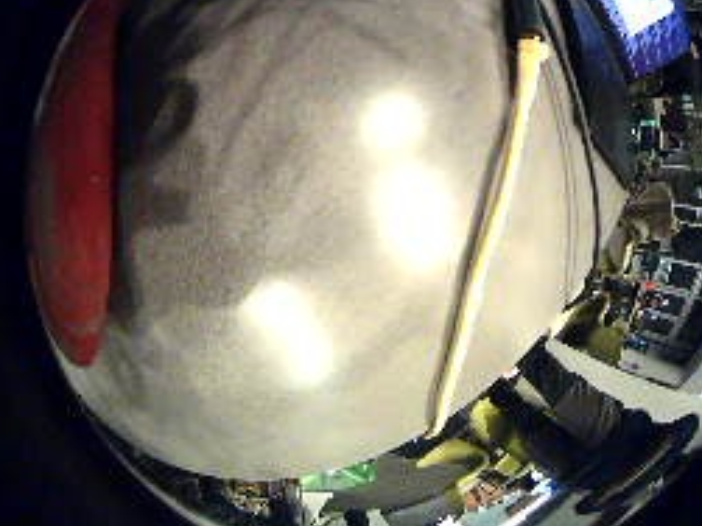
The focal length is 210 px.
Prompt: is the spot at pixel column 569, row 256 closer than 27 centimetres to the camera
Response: Yes.

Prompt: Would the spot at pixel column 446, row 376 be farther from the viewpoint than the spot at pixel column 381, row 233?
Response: Yes.

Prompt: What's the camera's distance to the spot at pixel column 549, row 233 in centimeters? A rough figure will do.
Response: Around 9 centimetres.

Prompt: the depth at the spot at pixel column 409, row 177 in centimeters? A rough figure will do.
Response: Around 6 centimetres.

